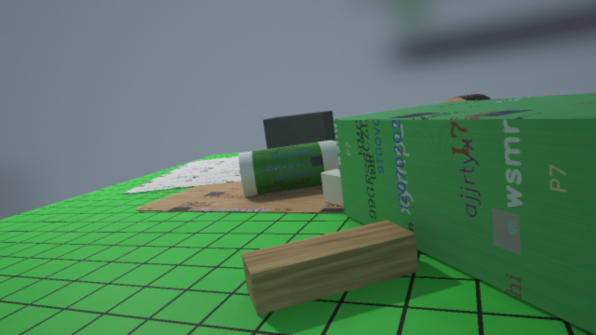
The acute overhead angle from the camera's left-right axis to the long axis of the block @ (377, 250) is 17 degrees.
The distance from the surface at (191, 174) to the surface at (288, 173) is 0.306m.
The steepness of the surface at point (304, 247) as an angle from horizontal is 0 degrees.
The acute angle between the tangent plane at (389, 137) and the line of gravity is 0 degrees.
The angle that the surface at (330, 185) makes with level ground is 90 degrees.
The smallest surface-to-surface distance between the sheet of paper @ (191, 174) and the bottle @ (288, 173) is 0.076m.
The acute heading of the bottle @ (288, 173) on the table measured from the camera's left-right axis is 5 degrees.
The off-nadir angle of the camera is 81 degrees.
